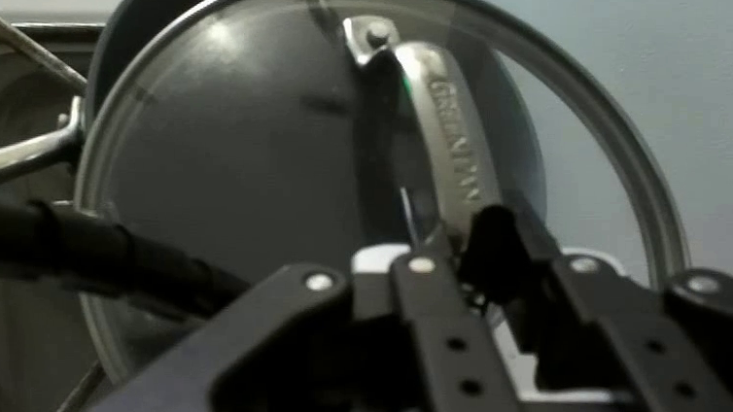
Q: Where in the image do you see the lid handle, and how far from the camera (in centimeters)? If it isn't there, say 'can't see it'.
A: [459, 126], 16.3 cm
